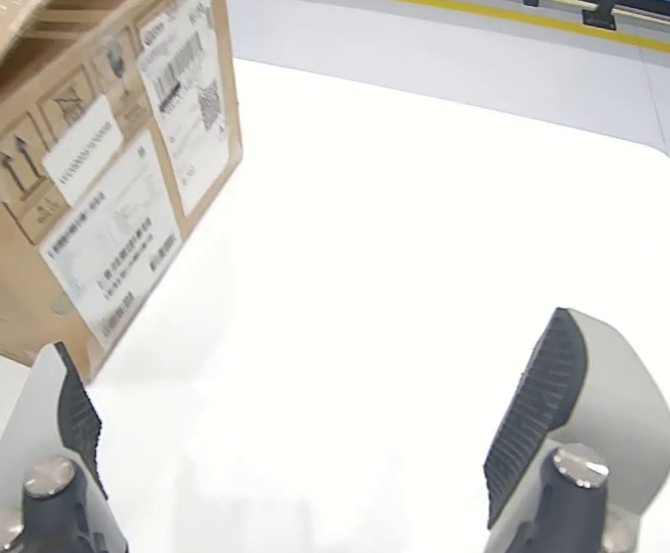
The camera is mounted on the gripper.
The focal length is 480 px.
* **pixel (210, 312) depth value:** 322 mm.
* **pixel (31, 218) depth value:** 215 mm.
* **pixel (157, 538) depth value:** 238 mm.
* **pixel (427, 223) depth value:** 375 mm.
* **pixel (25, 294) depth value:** 226 mm.
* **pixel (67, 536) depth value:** 68 mm.
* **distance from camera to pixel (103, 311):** 286 mm.
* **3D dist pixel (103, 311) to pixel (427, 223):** 237 mm.
